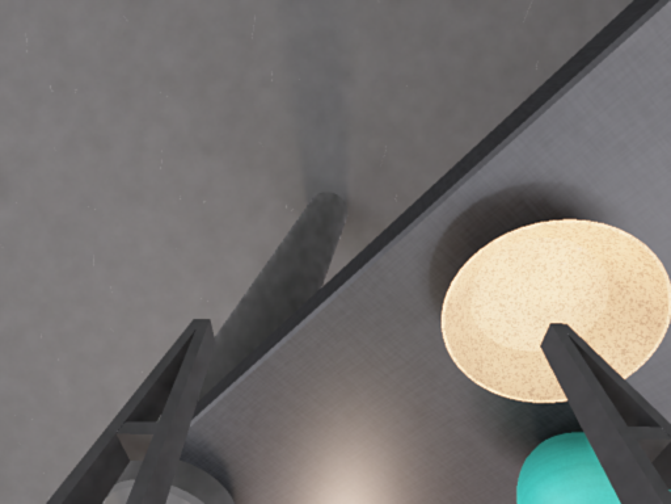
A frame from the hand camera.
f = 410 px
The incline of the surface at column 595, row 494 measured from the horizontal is 64°.
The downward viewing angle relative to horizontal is 65°.
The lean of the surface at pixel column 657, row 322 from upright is 27°.
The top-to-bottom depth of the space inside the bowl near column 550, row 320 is 0.018 meters.
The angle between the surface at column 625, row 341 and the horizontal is 54°.
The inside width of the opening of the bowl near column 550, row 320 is 0.083 meters.
